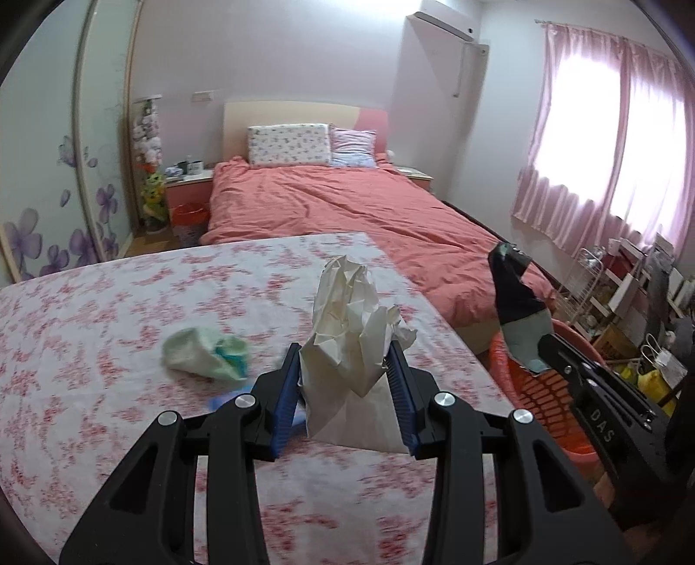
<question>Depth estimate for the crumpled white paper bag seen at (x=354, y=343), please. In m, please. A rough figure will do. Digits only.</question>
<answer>0.11</answer>
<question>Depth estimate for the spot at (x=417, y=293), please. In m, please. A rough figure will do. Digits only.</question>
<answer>0.38</answer>
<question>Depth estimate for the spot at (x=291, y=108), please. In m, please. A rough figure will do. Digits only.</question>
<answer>1.86</answer>
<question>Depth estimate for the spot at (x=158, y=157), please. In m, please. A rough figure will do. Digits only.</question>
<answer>1.59</answer>
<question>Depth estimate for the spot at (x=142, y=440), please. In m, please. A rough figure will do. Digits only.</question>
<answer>0.05</answer>
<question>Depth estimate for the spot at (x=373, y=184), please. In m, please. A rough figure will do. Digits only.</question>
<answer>1.79</answer>
